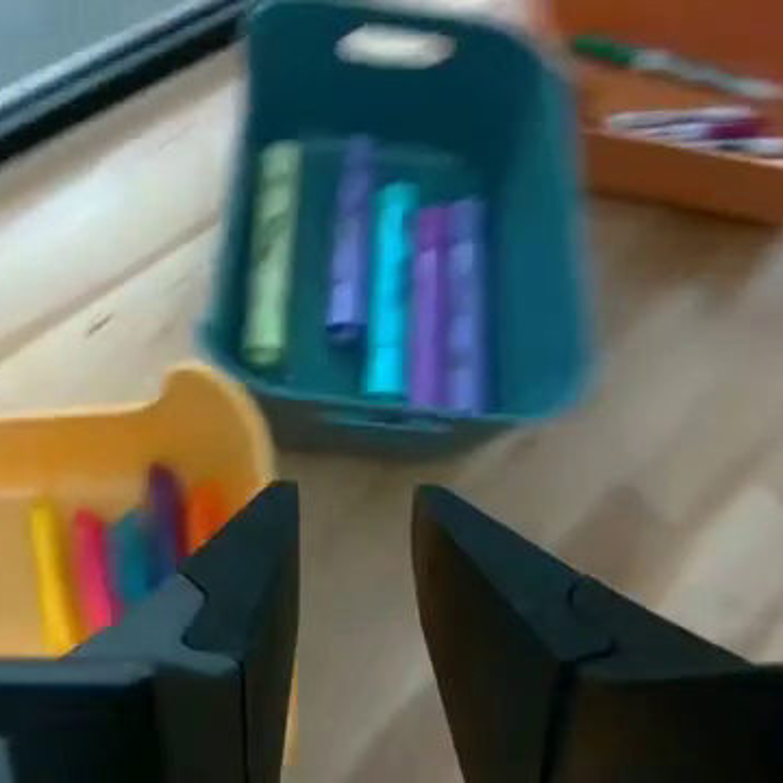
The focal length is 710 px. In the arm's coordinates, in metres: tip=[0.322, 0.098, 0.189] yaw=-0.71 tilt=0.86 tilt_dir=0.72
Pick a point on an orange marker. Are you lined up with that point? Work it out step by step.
Orange marker: at (203, 501)
Spot straight below the gripper: (259, 674)
Gap right in the picture ≈ -0.026 m
Gap up in the picture ≈ 0.064 m
Picture right, in the arm's axes = (cos(yaw), sin(yaw)) = (cos(-0.71), sin(-0.71)) = (0.758, -0.652)
Picture up, in the arm's axes = (-sin(yaw), cos(yaw)) = (0.652, 0.758)
Move = gap right × picture right + gap up × picture up = -0.026 × (0.758, -0.652) + 0.064 × (0.652, 0.758) = (0.022, 0.065) m
New position = tip + move = (0.322, 0.098) + (0.022, 0.065) = (0.344, 0.163) m
Distance to move = √(0.022² + 0.065²) = 0.069 m
Lined up (within 0.02 m)? 0.069 ≥ 0.02, so no
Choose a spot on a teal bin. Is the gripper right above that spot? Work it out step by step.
Teal bin: at (436, 85)
Spot straight below the gripper: (259, 674)
Gap right in the picture ≈ 0.075 m
Gap up in the picture ≈ 0.267 m
Picture right, in the arm's axes = (cos(yaw), sin(yaw)) = (cos(-0.71), sin(-0.71)) = (0.758, -0.652)
Picture up, in the arm's axes = (-sin(yaw), cos(yaw)) = (0.652, 0.758)
Move = gap right × picture right + gap up × picture up = 0.075 × (0.758, -0.652) + 0.267 × (0.652, 0.758) = (0.231, 0.153) m
New position = tip + move = (0.322, 0.098) + (0.231, 0.153) = (0.553, 0.251) m
Distance to move = √(0.231² + 0.153²) = 0.277 m
Lined up (within 0.02 m)? 0.277 ≥ 0.02, so no
